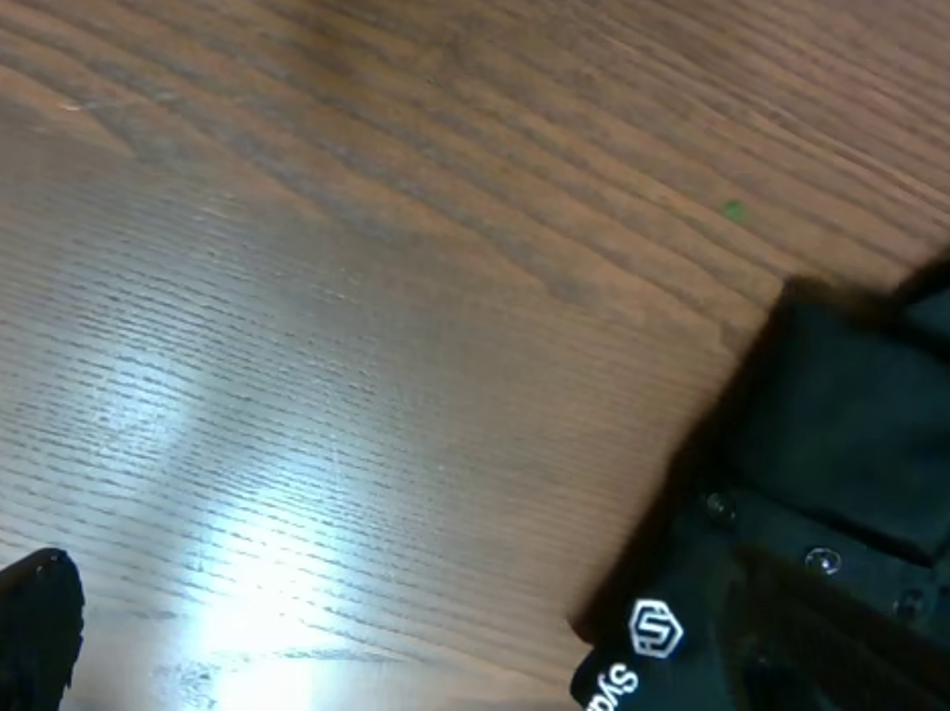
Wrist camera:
### For someone facing the lens head-on, which arm, left or right, could reach the garment at <851, 467> without crossing their body?
left

### If the gripper pushed the white logo at <655, 628> sideways away from itself, which way would the white logo at <655, 628> slide, right or left, from the camera's view?
right

